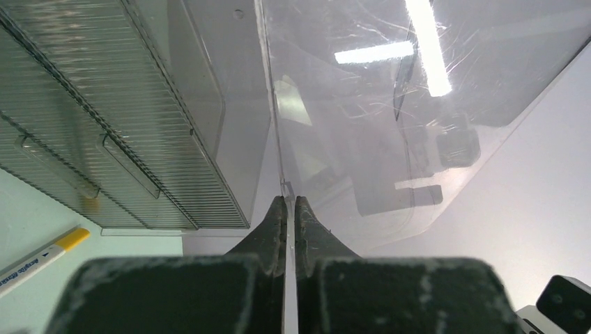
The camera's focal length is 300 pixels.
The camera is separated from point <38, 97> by 146 millimeters.
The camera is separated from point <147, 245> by 393 millimeters.
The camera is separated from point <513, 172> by 490 millimeters.
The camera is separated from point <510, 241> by 498 millimeters.
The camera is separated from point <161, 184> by 217 millimeters.
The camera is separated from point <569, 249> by 494 millimeters.
